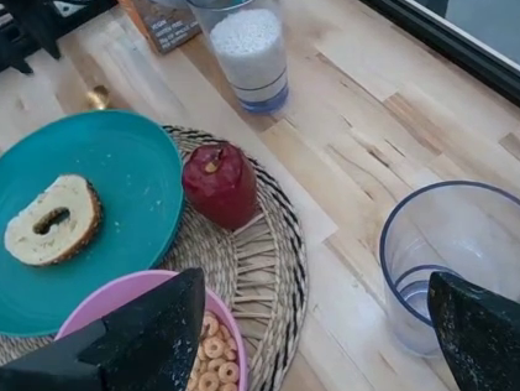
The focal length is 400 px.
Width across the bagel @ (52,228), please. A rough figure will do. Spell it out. Ten centimetres.
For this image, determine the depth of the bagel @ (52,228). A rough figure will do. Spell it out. Forty centimetres.
